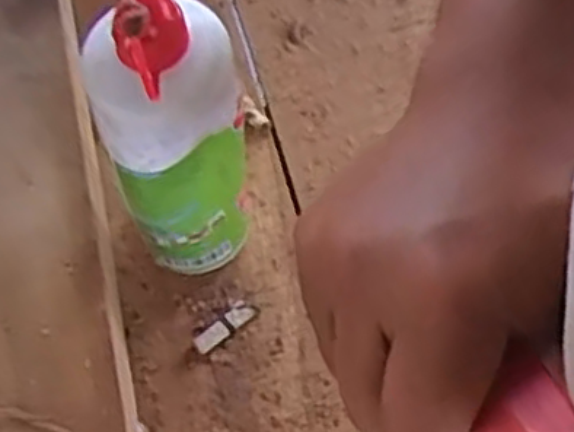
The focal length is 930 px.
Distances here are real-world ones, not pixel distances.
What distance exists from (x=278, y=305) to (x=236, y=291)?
2.6cm

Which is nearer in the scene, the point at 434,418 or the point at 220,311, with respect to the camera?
the point at 434,418

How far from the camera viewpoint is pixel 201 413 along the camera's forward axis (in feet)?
1.688

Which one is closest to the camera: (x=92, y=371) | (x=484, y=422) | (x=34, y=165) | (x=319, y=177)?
(x=484, y=422)

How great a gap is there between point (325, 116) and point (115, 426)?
0.255m

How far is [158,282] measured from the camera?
0.546 meters

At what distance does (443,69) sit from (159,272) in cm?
28.9

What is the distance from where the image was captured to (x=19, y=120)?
19.88 inches

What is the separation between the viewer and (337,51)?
62.6cm

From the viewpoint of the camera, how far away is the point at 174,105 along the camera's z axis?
0.392 meters

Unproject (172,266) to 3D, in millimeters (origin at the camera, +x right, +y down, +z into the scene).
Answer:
(-66, 29, 539)

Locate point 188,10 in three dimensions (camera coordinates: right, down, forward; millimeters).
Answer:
(-43, -90, 407)

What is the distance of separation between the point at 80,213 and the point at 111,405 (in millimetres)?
102

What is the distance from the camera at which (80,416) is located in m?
0.432

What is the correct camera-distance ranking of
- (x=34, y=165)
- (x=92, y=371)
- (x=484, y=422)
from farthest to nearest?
(x=34, y=165)
(x=92, y=371)
(x=484, y=422)

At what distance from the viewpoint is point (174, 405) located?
1.694ft

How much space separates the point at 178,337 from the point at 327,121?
170mm

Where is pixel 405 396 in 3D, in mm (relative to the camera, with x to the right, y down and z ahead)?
(30, 46, 241)

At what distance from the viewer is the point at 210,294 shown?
1.775 feet

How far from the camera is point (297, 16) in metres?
0.625

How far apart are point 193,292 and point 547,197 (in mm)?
317

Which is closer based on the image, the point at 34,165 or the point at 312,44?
the point at 34,165

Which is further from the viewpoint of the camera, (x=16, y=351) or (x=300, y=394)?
(x=300, y=394)
